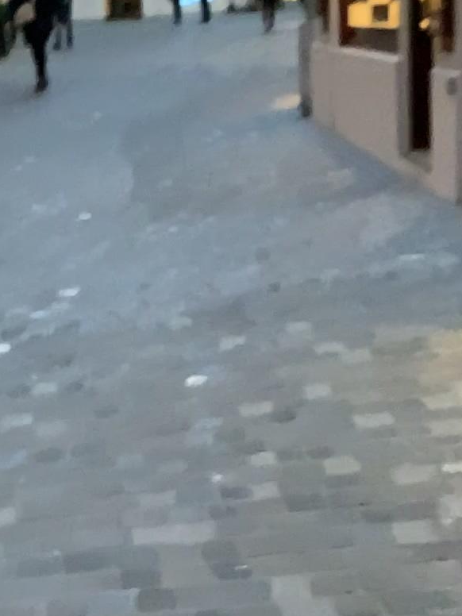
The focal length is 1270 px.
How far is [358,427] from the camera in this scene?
3.53 metres

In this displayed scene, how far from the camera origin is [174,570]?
2.78m

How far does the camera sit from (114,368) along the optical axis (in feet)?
13.7

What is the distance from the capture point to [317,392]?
3830mm
